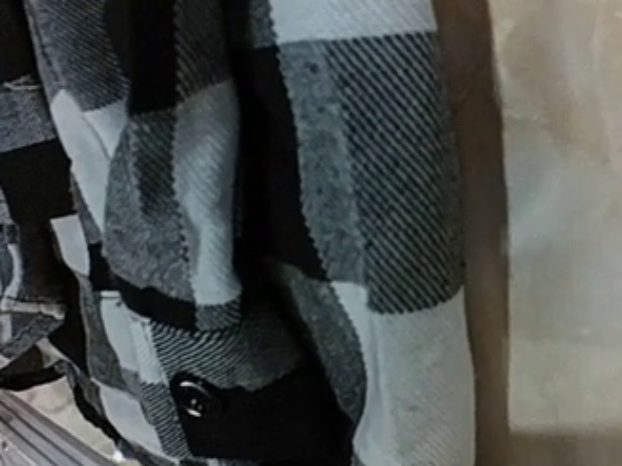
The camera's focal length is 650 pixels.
What is the depth value of point x=174, y=339? -> 12.3cm
Point x=94, y=37 from point x=78, y=96, distance? -> 1.5cm
Camera-to-point x=583, y=174 range? -> 8.5cm
Who's closer to the camera, point x=170, y=113 or point x=147, y=444? -> Point x=170, y=113
Camera distance of point x=78, y=96? -> 13.5cm
What is the distance between the camera and point x=94, y=37? -> 12.5cm
From the camera, how far is point x=206, y=109? -> 10.3cm
In three-dimensional space, how far apart are point x=583, y=174 and point x=170, y=113? -> 6.2cm
